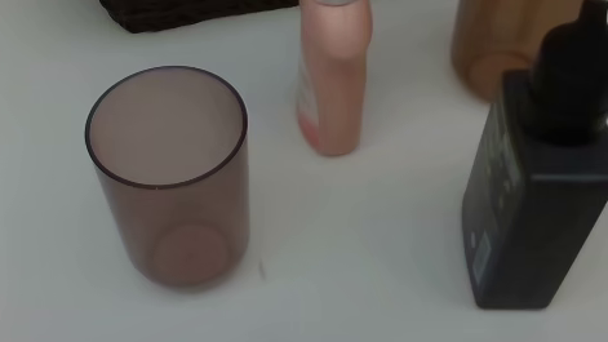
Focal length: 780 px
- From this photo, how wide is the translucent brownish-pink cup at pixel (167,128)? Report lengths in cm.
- 6.6 centimetres
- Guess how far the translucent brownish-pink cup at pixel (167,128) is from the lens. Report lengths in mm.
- 382 millimetres
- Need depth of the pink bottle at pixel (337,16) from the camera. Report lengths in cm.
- 37.4 centimetres
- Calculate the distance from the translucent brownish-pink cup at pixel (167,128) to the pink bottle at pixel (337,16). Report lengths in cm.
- 9.7 centimetres
